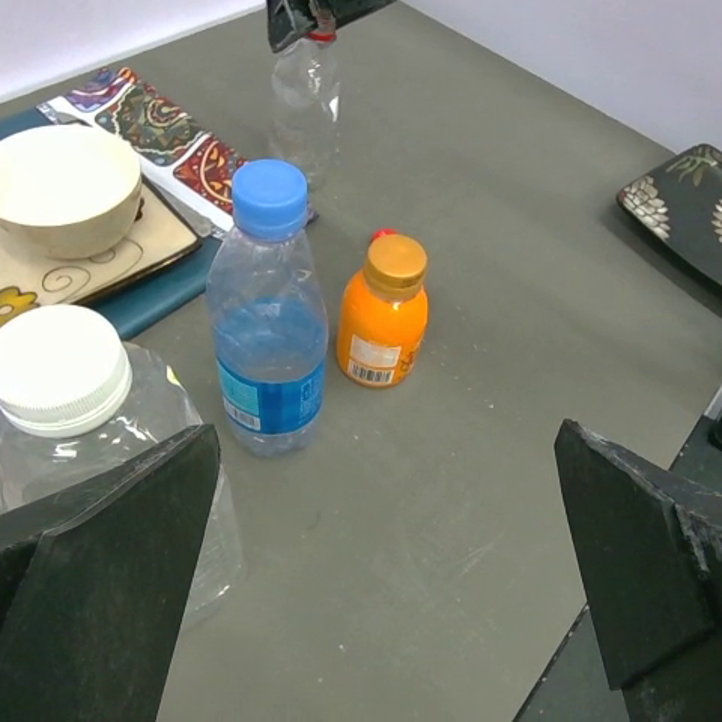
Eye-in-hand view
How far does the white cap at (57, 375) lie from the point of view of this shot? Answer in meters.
approximately 0.175 m
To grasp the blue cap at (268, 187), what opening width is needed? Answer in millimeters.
approximately 30 mm
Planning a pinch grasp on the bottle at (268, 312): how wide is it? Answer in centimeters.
approximately 5.8 cm
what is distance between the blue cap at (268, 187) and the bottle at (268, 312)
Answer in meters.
approximately 0.063 m
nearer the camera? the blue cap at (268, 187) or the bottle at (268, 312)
the blue cap
